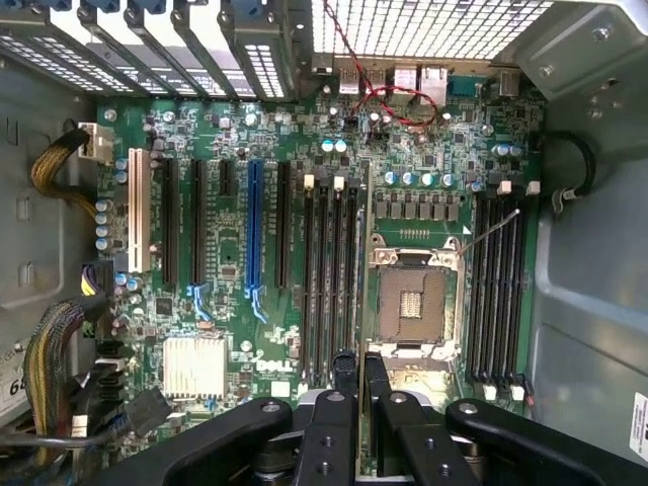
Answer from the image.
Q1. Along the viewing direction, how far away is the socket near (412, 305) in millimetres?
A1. 296 millimeters

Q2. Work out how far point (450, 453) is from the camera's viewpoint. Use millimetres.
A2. 80 millimeters

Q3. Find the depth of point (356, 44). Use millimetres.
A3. 231 millimeters

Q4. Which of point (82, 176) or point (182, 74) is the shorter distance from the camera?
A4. point (182, 74)

